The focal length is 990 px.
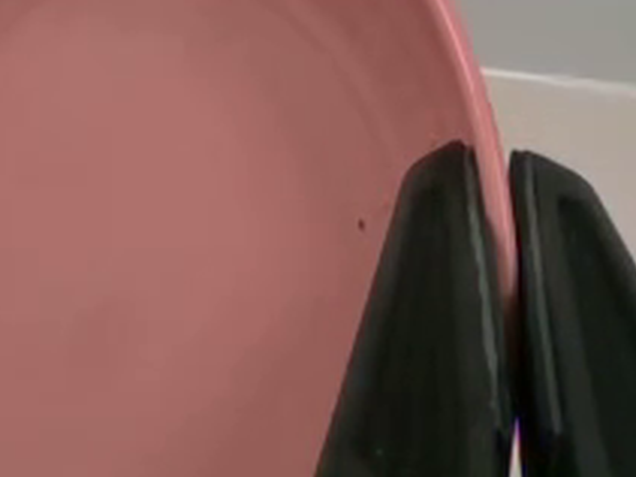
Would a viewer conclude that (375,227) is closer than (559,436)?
No

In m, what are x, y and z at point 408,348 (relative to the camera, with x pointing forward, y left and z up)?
(0.090, -0.008, -0.010)

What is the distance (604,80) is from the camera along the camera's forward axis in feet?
2.377

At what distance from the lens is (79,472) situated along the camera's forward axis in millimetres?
172

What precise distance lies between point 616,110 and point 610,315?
67.4cm

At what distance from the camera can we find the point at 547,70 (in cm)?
73.5

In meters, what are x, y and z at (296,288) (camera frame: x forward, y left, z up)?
(0.149, 0.003, -0.007)

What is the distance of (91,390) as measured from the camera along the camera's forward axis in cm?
17.2

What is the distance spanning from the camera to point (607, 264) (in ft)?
0.315

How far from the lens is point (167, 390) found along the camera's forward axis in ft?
0.534

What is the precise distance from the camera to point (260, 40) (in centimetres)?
15.3

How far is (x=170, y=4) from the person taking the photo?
164 mm

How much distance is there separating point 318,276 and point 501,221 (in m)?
0.047

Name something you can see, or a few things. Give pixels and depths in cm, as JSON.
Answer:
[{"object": "pink plate", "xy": [91, 243], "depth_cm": 17.4}]

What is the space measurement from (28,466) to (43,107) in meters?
0.063

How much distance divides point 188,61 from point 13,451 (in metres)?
0.075
